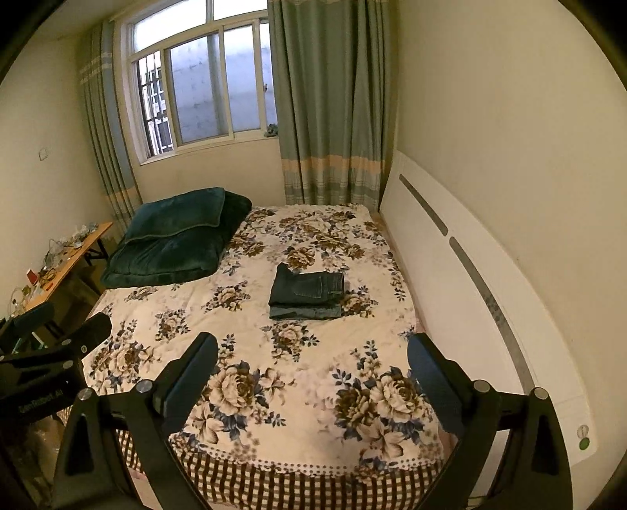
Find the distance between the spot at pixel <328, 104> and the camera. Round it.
roughly 1.35 meters
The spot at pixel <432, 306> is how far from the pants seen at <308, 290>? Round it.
roughly 0.53 meters
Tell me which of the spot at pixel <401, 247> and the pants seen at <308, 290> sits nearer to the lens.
the pants seen at <308, 290>
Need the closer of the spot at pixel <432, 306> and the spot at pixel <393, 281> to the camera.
the spot at pixel <432, 306>
